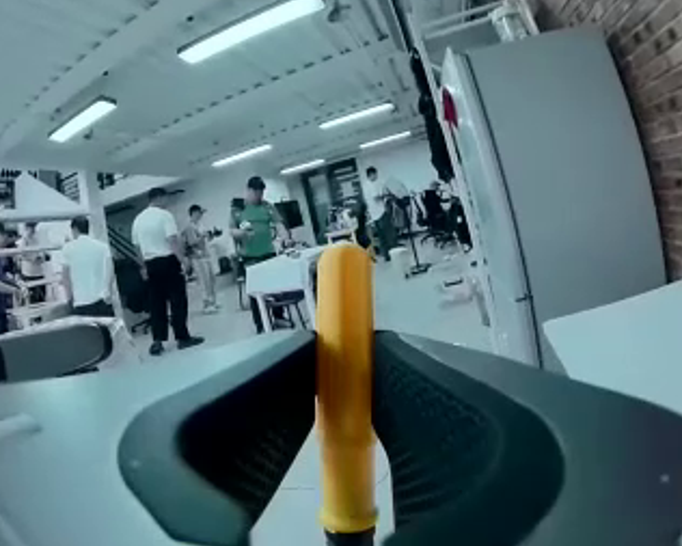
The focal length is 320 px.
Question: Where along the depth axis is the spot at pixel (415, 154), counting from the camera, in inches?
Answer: About 168.0 in from the camera.

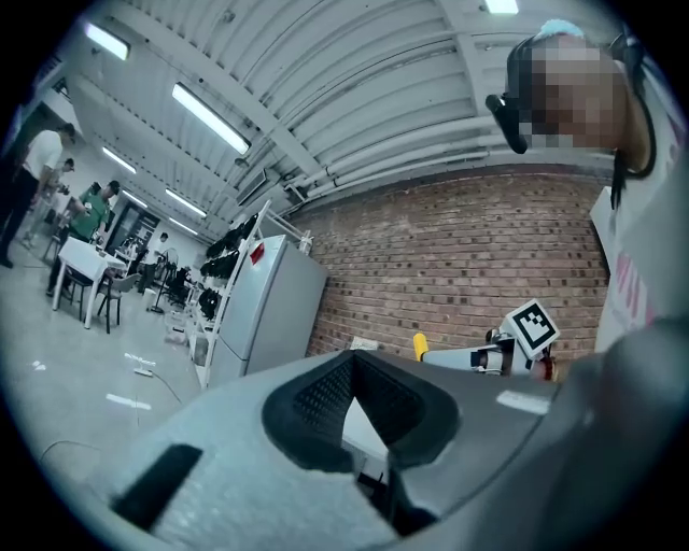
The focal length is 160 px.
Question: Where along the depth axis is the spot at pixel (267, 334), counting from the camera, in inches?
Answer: About 37.7 in from the camera.

